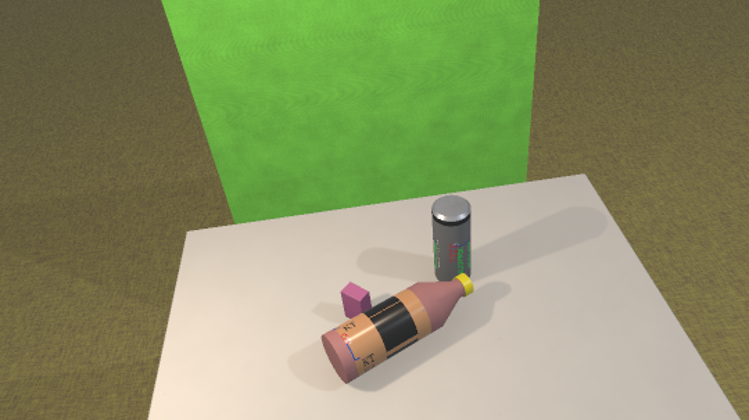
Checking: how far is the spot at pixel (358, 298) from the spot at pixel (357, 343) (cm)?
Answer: 7.8 centimeters.
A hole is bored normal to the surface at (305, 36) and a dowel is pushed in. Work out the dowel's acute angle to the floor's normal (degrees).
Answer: 90 degrees.
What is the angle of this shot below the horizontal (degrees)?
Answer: 41 degrees.
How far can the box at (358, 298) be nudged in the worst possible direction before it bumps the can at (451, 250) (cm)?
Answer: 11.0 centimeters.
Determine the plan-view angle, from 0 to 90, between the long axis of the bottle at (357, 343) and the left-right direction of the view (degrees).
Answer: 31 degrees.
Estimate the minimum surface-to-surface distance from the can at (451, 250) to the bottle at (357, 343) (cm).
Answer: 1.0 centimeters.
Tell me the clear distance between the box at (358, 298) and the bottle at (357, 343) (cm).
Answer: 1.2 centimeters.
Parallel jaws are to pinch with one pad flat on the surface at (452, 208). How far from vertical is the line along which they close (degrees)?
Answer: 0 degrees.
